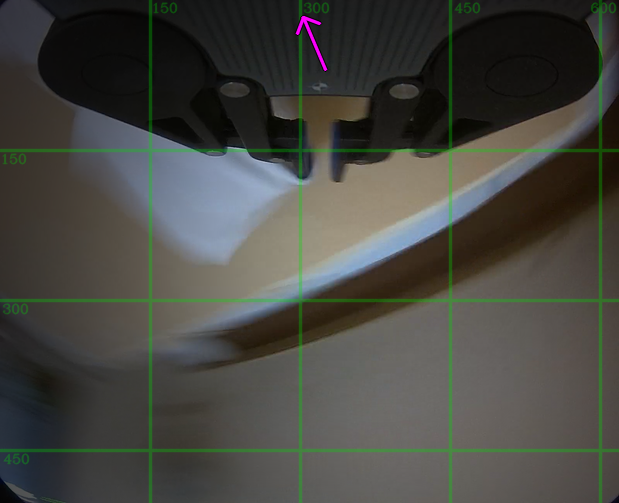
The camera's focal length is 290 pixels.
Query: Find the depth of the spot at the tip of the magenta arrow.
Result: 4 centimetres.
